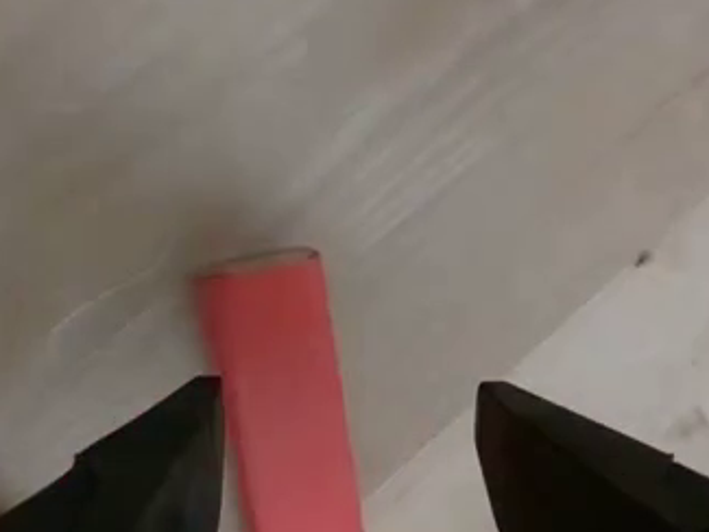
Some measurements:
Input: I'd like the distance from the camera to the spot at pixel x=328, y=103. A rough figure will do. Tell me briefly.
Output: 0.15 metres or so.
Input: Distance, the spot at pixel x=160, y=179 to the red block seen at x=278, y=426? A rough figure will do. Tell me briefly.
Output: Close to 0.05 metres.
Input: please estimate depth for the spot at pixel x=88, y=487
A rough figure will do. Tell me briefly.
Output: The depth is 0.06 metres.
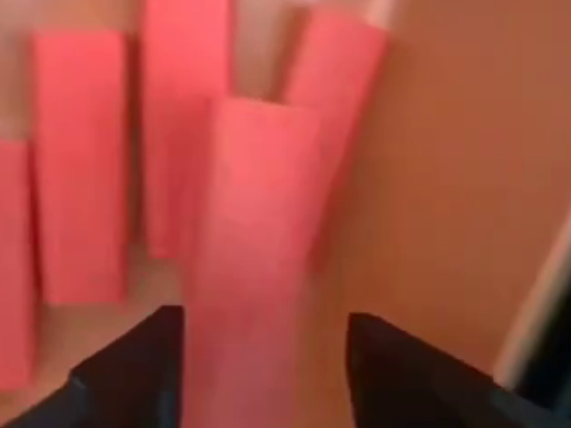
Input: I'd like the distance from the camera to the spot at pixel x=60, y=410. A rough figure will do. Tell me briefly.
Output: 0.06 metres or so.
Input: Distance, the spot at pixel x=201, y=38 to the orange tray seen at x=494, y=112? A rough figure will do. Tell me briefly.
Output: Close to 0.07 metres.
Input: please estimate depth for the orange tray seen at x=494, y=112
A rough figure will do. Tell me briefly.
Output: The depth is 0.13 metres.
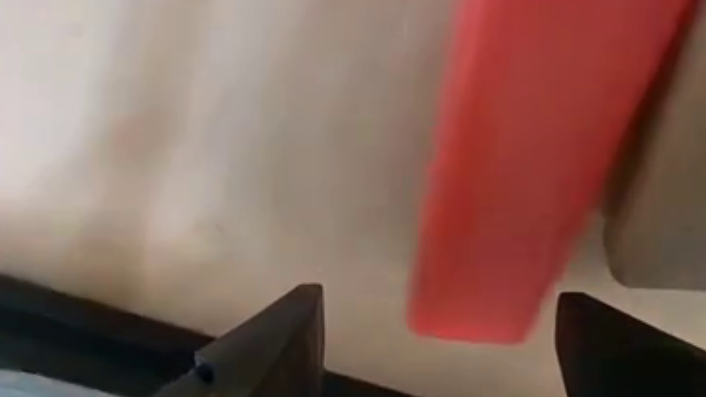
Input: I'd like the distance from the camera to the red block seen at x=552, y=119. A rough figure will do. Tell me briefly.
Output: 0.07 metres or so.
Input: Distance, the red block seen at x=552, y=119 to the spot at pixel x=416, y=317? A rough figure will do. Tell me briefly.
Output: Close to 0.05 metres.
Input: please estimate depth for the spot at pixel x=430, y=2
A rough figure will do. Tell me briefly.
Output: The depth is 0.08 metres.
